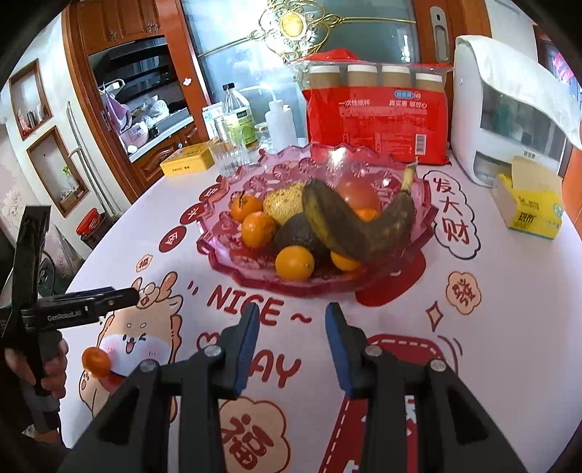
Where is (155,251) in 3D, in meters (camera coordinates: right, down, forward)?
(-0.238, 0.002, 0.337)

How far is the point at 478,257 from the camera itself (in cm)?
21.1

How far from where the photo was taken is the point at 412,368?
0.219ft

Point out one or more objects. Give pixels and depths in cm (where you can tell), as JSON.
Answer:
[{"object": "pink glass fruit bowl", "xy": [424, 213]}, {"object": "rough yellow fruit", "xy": [286, 206], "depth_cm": 25.2}, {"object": "badly browned banana", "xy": [358, 224], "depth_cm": 14.0}, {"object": "dark avocado", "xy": [300, 233], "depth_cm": 20.7}]

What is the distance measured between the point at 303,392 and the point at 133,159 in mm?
1447

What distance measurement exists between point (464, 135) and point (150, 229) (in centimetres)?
64.6

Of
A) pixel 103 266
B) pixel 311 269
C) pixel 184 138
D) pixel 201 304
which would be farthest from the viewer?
pixel 184 138

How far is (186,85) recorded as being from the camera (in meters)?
0.497

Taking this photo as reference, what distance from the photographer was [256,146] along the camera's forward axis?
531 millimetres

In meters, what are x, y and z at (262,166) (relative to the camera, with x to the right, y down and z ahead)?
(-0.046, -0.131, 0.328)

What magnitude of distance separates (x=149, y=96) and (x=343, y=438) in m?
2.359

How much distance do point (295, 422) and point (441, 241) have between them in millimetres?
266

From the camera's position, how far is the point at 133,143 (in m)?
1.013

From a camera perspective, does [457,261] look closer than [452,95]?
Yes

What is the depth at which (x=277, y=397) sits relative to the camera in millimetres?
166

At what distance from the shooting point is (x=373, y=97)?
0.961ft

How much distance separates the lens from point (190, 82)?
0.486 metres

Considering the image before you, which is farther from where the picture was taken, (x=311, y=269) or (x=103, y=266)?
(x=103, y=266)
